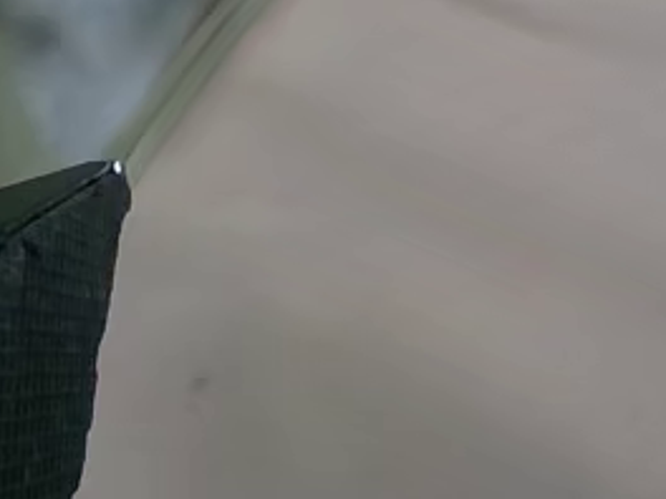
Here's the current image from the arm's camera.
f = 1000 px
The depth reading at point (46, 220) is 8.3 centimeters.
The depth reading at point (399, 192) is 26.9 centimeters.
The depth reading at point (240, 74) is 30.4 centimeters.
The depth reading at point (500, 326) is 23.8 centimeters.
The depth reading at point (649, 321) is 23.9 centimeters.
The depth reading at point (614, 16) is 32.8 centimeters.
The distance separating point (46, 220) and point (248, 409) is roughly 14.4 centimeters.
